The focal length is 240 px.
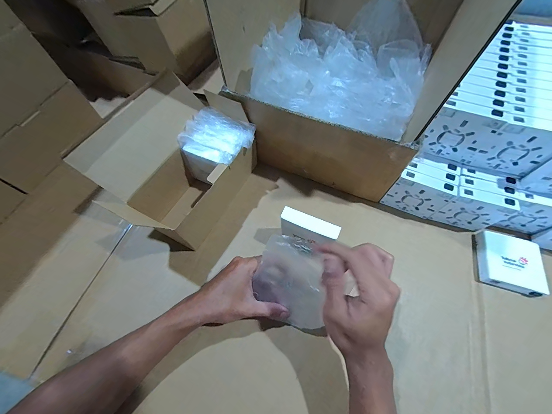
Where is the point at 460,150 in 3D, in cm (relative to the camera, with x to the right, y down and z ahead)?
(28.8, -8.9, 37.1)

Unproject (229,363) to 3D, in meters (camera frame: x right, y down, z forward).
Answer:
(-0.066, 0.222, 0.337)

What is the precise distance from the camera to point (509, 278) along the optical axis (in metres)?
0.370

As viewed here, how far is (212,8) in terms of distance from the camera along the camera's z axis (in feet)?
0.909

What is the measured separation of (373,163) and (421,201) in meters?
0.120

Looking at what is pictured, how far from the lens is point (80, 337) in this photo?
34.6 cm

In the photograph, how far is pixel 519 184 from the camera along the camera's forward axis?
368 millimetres

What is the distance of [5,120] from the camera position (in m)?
0.475

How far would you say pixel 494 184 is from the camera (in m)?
0.372

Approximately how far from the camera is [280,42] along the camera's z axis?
1.365ft

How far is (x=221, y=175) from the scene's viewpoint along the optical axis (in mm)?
371

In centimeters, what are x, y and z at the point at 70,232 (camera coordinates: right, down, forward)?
(-36.2, 4.6, 41.8)

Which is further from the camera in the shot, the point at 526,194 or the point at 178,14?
the point at 178,14

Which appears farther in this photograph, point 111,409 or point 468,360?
point 468,360

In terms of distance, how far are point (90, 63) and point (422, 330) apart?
797 millimetres

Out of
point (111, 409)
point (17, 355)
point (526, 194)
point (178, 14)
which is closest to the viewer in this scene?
point (111, 409)

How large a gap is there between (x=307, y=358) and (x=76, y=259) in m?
0.402

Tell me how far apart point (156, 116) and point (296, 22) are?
309 millimetres

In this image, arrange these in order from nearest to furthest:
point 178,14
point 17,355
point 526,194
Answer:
point 17,355 < point 526,194 < point 178,14

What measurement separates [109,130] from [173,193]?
0.131 m

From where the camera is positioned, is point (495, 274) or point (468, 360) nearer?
point (468, 360)

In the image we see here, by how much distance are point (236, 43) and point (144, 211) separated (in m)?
0.290

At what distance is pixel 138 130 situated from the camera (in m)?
0.362
